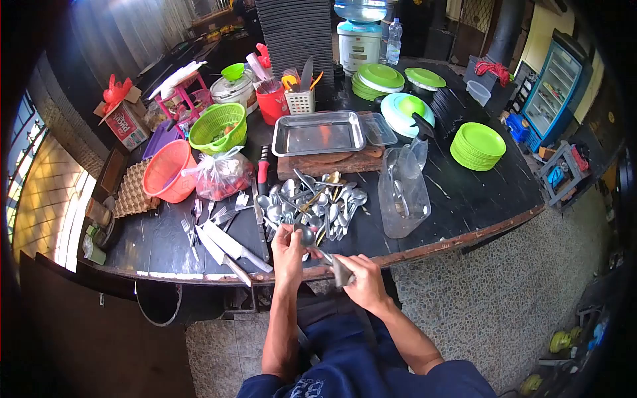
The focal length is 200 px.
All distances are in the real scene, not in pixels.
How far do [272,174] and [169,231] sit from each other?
0.467 meters

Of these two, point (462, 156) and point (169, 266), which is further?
point (462, 156)

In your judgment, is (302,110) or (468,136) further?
(302,110)

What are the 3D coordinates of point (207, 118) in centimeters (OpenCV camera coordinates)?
(-49.5, -34.7, 74.3)

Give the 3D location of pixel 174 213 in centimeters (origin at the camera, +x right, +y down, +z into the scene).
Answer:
(-57.5, 6.2, 65.0)

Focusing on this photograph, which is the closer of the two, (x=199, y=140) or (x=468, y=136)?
(x=468, y=136)

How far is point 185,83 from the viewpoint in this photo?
0.591 metres

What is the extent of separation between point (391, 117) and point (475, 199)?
457 millimetres

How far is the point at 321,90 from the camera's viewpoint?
0.818 metres

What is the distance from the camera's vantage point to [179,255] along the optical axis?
564 mm

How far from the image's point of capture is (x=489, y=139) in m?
0.536

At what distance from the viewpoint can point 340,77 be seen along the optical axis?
3.086 feet

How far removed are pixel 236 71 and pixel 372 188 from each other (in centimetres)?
77.4

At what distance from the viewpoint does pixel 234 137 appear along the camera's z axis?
25.85 inches

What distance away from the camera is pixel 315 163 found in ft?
2.162

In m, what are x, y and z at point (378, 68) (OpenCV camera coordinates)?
(0.275, -0.617, 0.799)

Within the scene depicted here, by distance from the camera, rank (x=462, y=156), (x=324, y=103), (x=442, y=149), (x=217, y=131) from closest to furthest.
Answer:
(x=462, y=156)
(x=442, y=149)
(x=217, y=131)
(x=324, y=103)

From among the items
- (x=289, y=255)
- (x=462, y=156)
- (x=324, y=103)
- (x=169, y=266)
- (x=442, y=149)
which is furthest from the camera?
(x=324, y=103)

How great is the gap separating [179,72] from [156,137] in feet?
1.832

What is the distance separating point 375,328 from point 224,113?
0.963m

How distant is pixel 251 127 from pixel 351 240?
0.668 meters

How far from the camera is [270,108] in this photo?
0.736 metres

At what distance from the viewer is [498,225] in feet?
1.732
